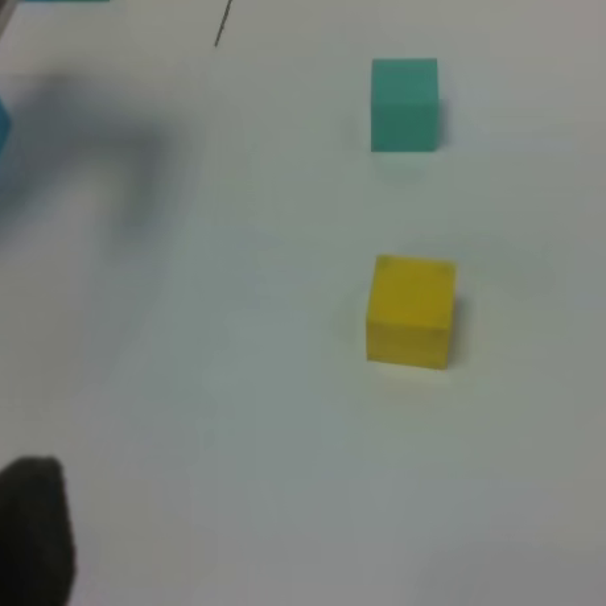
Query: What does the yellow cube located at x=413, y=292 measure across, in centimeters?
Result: I'd say 3.8cm.
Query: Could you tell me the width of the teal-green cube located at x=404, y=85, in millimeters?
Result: 39mm
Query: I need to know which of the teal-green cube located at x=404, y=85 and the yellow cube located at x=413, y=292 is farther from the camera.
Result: The teal-green cube is farther.
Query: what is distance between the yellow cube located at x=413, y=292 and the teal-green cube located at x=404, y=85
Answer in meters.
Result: Just about 0.151m.
